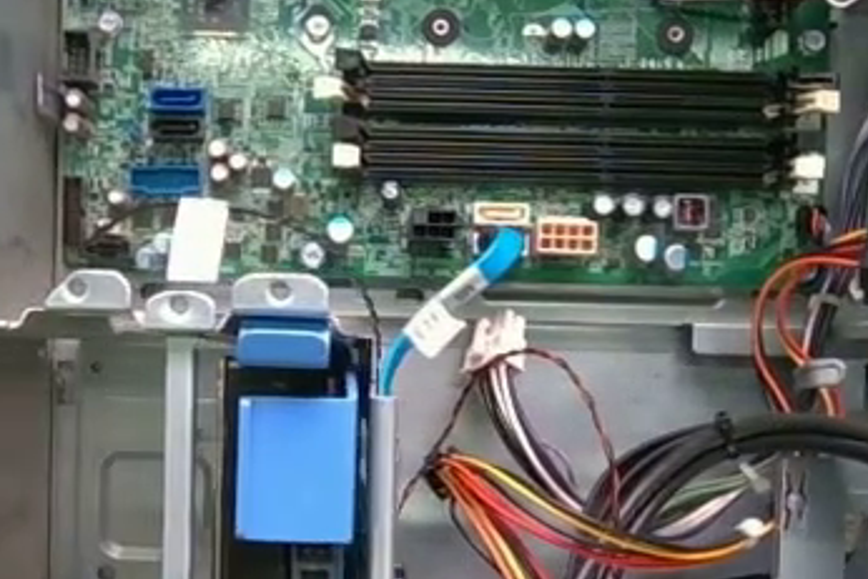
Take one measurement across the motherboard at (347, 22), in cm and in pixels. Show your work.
Real size ≈ 24.3 cm
Endpoints: (65, 18), (832, 29)
Apparent size = sqrt((832 - 65)^2 + (29 - 18)^2) = 767 px
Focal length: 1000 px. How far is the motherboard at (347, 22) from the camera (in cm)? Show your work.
Distance from the camera = focal length * real size / apparent size = 1000 * 24.3 / 767 = 31.7 cm
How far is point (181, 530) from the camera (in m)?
0.181
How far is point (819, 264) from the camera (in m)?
0.305
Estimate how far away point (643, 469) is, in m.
0.285
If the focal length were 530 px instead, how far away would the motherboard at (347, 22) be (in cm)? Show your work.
Distance from the camera = focal length * real size / apparent size = 530 * 24.3 / 767 = 16.8 cm
